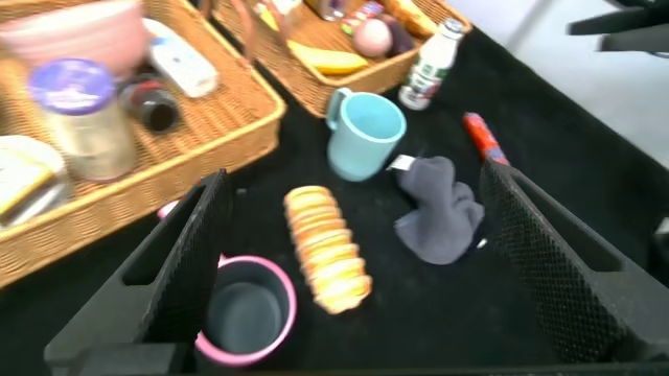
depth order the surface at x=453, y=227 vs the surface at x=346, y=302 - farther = The surface at x=453, y=227
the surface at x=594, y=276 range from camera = 2.9 in
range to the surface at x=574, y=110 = 27.3 in
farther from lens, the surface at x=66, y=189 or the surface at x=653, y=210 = The surface at x=653, y=210
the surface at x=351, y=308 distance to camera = 14.1 in
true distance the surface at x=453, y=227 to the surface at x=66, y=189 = 16.5 in
